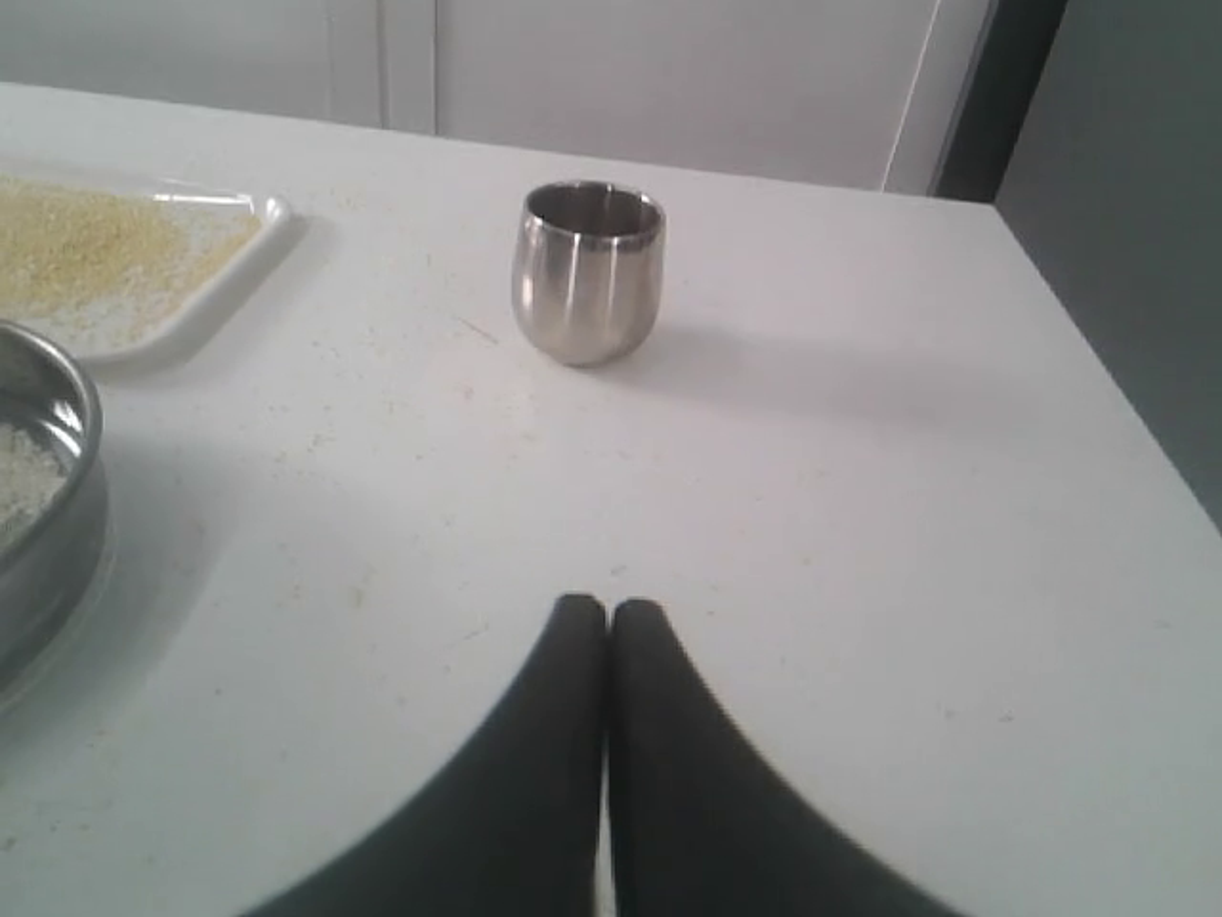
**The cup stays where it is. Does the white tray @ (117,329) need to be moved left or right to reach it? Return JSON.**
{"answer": "right"}

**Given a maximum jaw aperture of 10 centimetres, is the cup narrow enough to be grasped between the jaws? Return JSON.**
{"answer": true}

